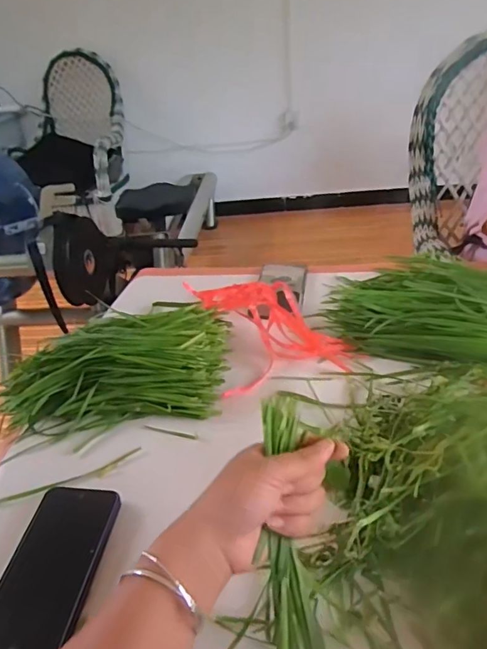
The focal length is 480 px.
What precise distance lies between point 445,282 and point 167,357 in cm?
37.8

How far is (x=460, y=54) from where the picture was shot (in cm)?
118.5

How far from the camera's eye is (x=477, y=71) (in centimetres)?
120.1

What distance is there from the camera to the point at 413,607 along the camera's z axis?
1.207ft

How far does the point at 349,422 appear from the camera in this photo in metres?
0.525

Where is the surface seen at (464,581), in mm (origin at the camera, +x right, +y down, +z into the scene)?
(166, 194, 367)

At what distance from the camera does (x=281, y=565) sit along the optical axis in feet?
1.110

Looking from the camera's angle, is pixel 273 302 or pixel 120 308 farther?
pixel 120 308

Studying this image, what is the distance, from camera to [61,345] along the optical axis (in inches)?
23.90

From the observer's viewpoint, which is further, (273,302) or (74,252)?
(74,252)

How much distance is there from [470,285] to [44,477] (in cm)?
55.6

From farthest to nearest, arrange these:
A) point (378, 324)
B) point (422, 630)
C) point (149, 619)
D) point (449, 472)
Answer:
point (378, 324) > point (449, 472) > point (422, 630) > point (149, 619)

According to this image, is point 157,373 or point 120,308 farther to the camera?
point 120,308

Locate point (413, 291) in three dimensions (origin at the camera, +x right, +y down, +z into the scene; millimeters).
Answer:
(226, -44, 648)

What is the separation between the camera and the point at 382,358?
61.6cm

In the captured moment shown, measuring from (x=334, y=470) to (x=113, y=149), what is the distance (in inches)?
100.28

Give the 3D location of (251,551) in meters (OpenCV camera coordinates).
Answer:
(0.006, 0.158, 0.335)

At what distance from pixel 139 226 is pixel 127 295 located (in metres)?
2.061

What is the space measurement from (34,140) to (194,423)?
2.544 meters

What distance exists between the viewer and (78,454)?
0.517m

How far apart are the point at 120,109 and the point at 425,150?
6.331 ft

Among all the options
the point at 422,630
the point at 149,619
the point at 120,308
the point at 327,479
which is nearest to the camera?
the point at 149,619

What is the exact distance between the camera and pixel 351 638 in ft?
1.157
